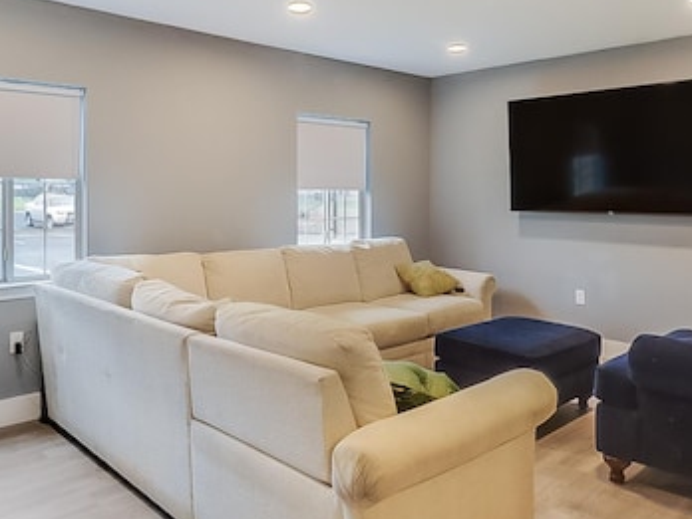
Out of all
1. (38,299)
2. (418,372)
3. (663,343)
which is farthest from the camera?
(38,299)

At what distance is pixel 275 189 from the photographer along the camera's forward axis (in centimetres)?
481

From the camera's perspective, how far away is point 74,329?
3029 millimetres

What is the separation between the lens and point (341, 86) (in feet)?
17.2

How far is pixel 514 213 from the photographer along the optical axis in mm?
5601

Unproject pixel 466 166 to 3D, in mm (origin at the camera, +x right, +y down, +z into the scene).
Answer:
(1131, -905, 5883)

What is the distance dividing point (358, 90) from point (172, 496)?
3898mm

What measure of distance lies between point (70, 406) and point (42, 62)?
6.50 feet

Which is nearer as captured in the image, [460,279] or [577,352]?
[577,352]

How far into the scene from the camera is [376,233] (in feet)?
18.8

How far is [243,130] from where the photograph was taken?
4.55 m

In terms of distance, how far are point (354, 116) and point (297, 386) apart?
393cm

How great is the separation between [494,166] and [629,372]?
306 centimetres

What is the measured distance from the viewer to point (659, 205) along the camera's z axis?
472 centimetres

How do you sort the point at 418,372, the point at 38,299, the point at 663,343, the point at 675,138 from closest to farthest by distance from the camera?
1. the point at 418,372
2. the point at 663,343
3. the point at 38,299
4. the point at 675,138

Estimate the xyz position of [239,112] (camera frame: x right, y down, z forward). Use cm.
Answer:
(-81, -112, 451)

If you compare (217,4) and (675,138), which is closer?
(217,4)

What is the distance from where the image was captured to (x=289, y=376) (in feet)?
6.05

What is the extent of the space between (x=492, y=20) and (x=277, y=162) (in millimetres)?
1883

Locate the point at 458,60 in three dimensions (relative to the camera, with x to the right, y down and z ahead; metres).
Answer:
(0.96, -1.74, 5.28)

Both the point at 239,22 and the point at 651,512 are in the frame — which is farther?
the point at 239,22

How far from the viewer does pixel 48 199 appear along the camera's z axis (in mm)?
3668

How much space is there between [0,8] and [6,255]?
1430 mm
